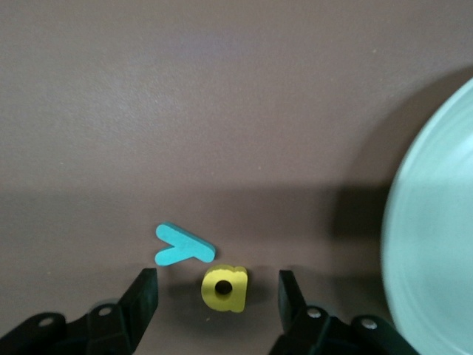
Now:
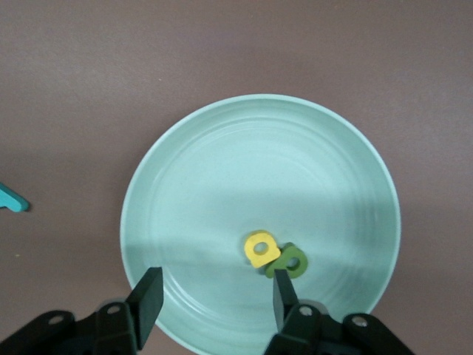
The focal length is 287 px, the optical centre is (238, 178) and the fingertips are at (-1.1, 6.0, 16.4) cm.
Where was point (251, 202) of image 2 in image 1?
out of view
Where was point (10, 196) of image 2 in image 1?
[200, 244]
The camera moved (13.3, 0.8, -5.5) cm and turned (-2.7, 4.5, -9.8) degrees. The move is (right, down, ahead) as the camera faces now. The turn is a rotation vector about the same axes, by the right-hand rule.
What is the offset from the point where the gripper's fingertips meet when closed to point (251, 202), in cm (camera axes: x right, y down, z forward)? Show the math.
In image 1: out of view, so can't triangulate
Depth ≈ 22.0 cm
Right of the camera = (x - centre x) · depth / focal length = (251 - 238) · 22.0 / 287 = 1.0 cm
Down from the camera = (y - centre y) · depth / focal length = (202 - 178) · 22.0 / 287 = 1.8 cm
Offset = (right, down, depth) - fingertips = (1.0, 1.8, 22.0) - (-1.1, 6.0, 16.4) = (2.1, -4.2, 5.6) cm
Between the fingers? no
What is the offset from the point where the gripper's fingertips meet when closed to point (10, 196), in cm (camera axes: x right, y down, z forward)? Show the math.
In image 1: (200, 244)
Lens distortion: small
With the camera's turn undone = (200, 244) rotated by (2.7, -4.5, 9.8) degrees = (168, 221)
Shift in x = 168 - 10 = 158 px
Pixels from centre = 168 - 238 = -70 px
Depth = (focal length · move right - pixels from centre · move ahead) / shift = (287 · 13.3 - (-70) · (-5.5)) / 158 = (3817.1 - 385) / 158 = 3432.1 / 158 = 21.7 cm
Right of the camera ≈ -17.4 cm
Down from the camera ≈ 1.4 cm
Offset = (right, down, depth) - fingertips = (-17.4, 1.4, 21.7) - (-1.1, 6.0, 16.4) = (-16.3, -4.6, 5.3) cm
Between the fingers? no
